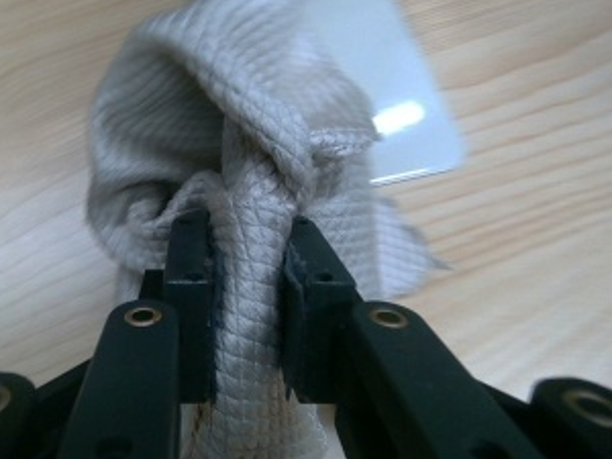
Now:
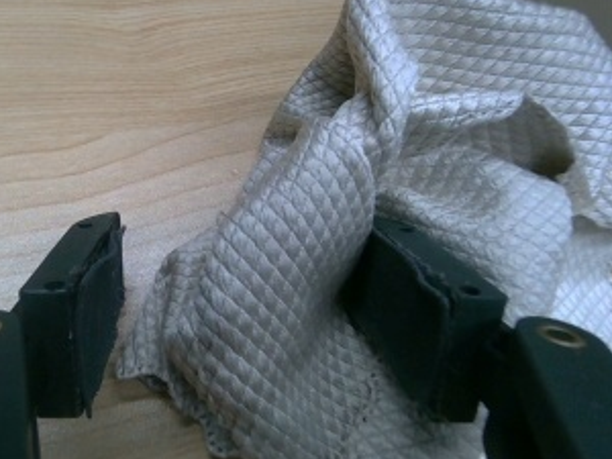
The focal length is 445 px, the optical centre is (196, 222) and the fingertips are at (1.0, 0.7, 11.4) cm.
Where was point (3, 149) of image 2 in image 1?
out of view
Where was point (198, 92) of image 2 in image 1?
[53, 141]
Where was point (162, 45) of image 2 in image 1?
[17, 93]
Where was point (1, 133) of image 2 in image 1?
out of view
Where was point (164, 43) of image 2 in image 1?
[19, 90]
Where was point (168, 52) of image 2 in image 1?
[23, 99]
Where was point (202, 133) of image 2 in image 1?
[57, 186]
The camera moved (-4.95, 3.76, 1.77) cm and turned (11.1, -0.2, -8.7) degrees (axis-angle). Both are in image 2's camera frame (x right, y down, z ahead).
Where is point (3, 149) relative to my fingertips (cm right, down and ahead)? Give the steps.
Same point in image 1: out of view, so can't triangulate
Estimated depth ≈ 12.8 cm
Right of the camera = (x - centre x) · depth / focal length = (3 - 196) · 12.8 / 445 = -5.6 cm
Down from the camera = (y - centre y) · depth / focal length = (149 - 222) · 12.8 / 445 = -2.1 cm
From the fingertips = (right, down, depth) - fingertips = (-5.6, -2.1, 12.8) - (1.0, 0.7, 11.4) = (-6.6, -2.8, 1.4) cm
If I closed now, would that point be between the fingertips? no
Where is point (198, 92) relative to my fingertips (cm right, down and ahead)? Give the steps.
Same point in image 1: (53, 141)
Lens distortion: small
Without the rotation = (53, 141) rotated by (-11.1, 0.2, 8.7) degrees = (65, 208)
Shift in x = 65 - 198 = -133 px
Pixels from centre = 65 - 196 = -131 px
Depth = (focal length · move right - pixels from centre · move ahead) / shift = (445 · (-4.95) - (-131) · 1.77) / (-133) = (-2202.75 - (-231.87)) / (-133) = -1970.88 / (-133) = 14.8 cm
Right of the camera = (x - centre x) · depth / focal length = (198 - 196) · 14.8 / 445 = 0.1 cm
Down from the camera = (y - centre y) · depth / focal length = (92 - 222) · 14.8 / 445 = -4.3 cm
From the fingertips = (right, down, depth) - fingertips = (0.1, -4.3, 14.8) - (1.0, 0.7, 11.4) = (-0.9, -5.0, 3.4) cm
If I closed now, would that point be between the fingertips? no
